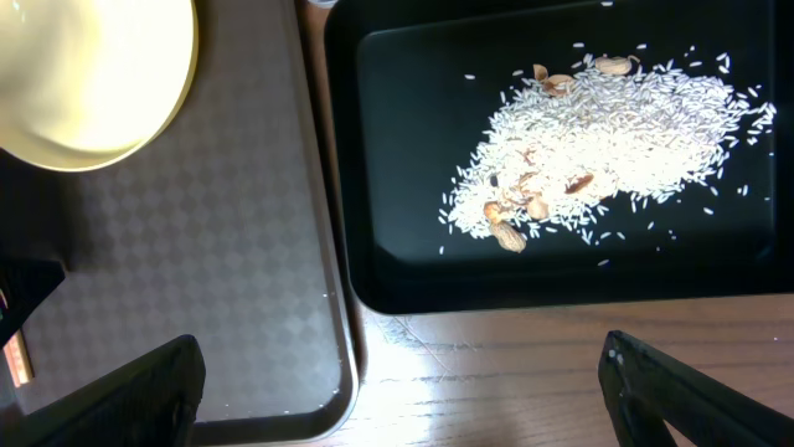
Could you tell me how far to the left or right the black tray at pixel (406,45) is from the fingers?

Probably 7 millimetres right.

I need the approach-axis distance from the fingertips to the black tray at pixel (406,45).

I'd say 211 millimetres.

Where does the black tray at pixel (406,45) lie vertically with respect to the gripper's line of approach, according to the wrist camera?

Looks like 67 millimetres up.

